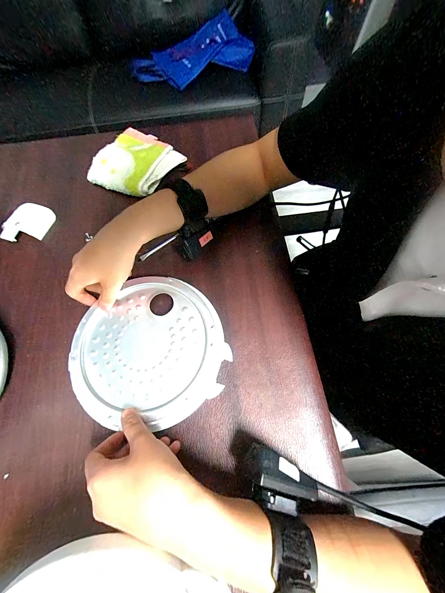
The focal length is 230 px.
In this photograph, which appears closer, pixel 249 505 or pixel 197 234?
pixel 249 505

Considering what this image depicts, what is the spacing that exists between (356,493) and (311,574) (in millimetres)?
241

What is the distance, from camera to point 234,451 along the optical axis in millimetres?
262

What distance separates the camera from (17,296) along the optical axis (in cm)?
35.7

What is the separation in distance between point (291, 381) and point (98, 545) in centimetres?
23.0

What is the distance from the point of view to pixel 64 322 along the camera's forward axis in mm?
331

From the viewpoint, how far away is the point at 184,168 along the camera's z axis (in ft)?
1.458

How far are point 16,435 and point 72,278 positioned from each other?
8.14 inches

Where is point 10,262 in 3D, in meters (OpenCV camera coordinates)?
(-0.353, -0.057, 0.382)

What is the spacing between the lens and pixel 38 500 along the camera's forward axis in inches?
10.24

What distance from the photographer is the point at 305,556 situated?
17.0 centimetres

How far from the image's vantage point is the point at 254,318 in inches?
12.69

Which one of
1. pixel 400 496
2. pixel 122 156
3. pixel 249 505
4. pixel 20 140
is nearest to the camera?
pixel 249 505

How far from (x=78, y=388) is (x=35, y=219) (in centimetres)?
30.8

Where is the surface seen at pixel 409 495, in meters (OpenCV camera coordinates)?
(0.270, 0.287, 0.331)

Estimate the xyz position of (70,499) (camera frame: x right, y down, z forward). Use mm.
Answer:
(-169, 227, 256)

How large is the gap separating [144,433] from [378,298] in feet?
0.821

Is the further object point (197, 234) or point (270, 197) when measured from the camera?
point (270, 197)

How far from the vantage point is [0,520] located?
0.256m

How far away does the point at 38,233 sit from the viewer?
0.391m

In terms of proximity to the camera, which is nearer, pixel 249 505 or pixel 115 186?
pixel 249 505

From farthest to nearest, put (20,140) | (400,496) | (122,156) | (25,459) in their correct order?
(20,140) > (122,156) > (400,496) > (25,459)

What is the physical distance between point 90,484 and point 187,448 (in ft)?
0.335
